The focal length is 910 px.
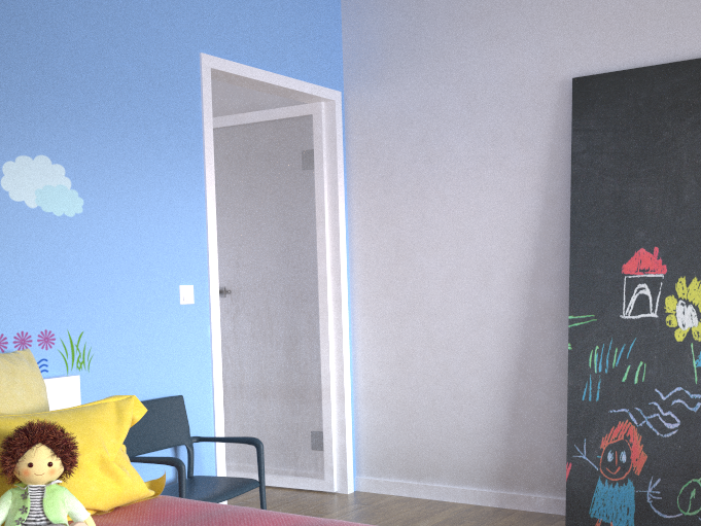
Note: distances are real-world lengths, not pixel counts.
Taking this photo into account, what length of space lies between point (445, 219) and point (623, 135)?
38.7 inches

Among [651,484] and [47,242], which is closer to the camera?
[47,242]

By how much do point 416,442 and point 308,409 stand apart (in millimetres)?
636

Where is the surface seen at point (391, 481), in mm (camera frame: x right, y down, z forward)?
(216, 1145, 4717)

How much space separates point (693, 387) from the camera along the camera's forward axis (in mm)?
3681

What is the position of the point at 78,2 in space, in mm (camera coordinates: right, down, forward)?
(-1012, -968, 3531)

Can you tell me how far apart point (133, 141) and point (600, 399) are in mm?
2237

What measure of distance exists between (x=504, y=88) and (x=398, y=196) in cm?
77

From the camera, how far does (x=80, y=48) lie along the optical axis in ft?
11.6

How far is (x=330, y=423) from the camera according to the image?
4.81m

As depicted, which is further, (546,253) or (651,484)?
(546,253)

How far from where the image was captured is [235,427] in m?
5.15

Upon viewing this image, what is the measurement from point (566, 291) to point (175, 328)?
1.77 m

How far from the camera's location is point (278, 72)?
448cm

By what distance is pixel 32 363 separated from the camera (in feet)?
9.99

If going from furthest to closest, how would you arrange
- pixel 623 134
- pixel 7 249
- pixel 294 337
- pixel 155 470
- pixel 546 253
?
1. pixel 294 337
2. pixel 546 253
3. pixel 623 134
4. pixel 155 470
5. pixel 7 249

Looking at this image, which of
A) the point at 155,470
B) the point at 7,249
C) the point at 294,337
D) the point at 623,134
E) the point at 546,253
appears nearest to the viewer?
the point at 7,249

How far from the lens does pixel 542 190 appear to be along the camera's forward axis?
14.0 feet

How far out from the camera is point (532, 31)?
4.29 metres

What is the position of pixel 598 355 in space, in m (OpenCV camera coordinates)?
(1.09, 0.40, 3.93)

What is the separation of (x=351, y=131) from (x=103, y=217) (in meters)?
1.71

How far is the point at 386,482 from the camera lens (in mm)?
4736

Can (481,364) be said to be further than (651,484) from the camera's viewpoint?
Yes
